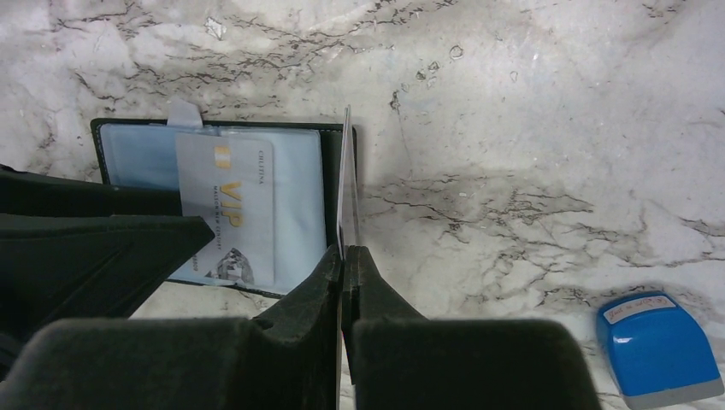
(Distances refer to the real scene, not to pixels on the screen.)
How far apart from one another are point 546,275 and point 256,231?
0.16 metres

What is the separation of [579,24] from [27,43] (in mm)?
289

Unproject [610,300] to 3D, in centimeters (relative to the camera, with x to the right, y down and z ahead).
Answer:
(13.0, 4.9, 19.4)

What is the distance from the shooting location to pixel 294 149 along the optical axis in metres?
0.19

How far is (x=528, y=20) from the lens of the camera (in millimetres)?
161

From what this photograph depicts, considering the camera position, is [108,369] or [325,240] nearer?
[108,369]

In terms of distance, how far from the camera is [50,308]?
5.87 inches

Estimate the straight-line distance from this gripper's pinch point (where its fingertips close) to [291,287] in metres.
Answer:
0.08

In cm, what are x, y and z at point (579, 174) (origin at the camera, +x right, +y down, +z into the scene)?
(10.3, -1.6, 17.7)

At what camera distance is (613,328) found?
0.595ft

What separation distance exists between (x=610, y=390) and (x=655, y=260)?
0.277ft

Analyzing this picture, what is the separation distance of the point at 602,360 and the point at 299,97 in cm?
22.0

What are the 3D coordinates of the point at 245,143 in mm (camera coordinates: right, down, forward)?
(-62, -33, 192)

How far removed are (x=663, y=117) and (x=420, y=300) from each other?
0.15m

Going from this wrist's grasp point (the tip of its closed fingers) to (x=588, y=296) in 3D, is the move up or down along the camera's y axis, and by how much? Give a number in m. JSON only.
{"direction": "down", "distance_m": 0.029}

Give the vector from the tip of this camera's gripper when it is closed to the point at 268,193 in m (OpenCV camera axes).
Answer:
(-0.045, -0.026, 0.049)

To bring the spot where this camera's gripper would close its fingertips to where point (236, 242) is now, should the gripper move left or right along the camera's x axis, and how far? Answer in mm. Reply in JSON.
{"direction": "left", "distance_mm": 67}

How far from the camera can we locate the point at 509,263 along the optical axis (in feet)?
0.65

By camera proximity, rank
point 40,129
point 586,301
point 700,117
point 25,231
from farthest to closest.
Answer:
point 40,129, point 586,301, point 700,117, point 25,231

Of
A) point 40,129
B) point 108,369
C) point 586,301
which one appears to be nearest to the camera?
point 108,369

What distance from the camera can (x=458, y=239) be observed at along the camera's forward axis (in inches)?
7.83

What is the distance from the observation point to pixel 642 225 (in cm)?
17.9

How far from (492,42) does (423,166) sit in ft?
0.21

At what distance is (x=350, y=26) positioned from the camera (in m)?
0.17

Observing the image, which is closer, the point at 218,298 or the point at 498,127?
the point at 498,127

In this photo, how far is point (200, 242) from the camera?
18.3 centimetres
